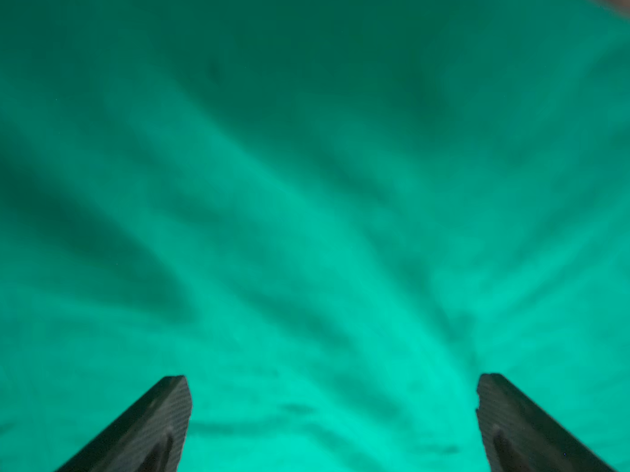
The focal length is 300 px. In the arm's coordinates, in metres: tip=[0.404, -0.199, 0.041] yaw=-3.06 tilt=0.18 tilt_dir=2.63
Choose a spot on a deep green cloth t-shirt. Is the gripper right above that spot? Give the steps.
Deep green cloth t-shirt: at (329, 181)
Where the gripper would land: (321, 324)
Offset right in the image ≈ 0.003 m
Offset up in the image ≈ 0.057 m
Image right, in the arm's axes = (cos(yaw), sin(yaw)) = (cos(-3.06), sin(-3.06)) = (-0.997, -0.082)
Image up, in the arm's axes = (-sin(yaw), cos(yaw)) = (0.082, -0.997)
Move = offset right × image right + offset up × image up = 0.003 × (-0.997, -0.082) + 0.057 × (0.082, -0.997) = (0.002, -0.057) m
New position = tip + move = (0.404, -0.199) + (0.002, -0.057) = (0.406, -0.256) m
Distance to move = √(0.002² + (-0.057)²) = 0.057 m
Lined up (within 0.02 m)? 0.057 ≥ 0.02, so no
